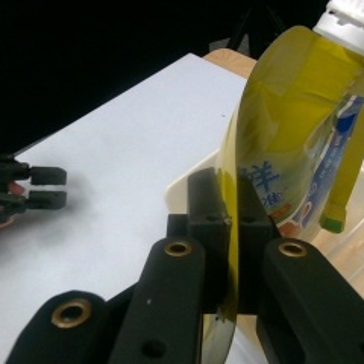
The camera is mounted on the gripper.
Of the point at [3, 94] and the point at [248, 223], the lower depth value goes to the point at [248, 223].
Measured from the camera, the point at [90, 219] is 0.397 m away.
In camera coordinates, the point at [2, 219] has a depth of 0.337 m.
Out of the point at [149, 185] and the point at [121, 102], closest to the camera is the point at [149, 185].
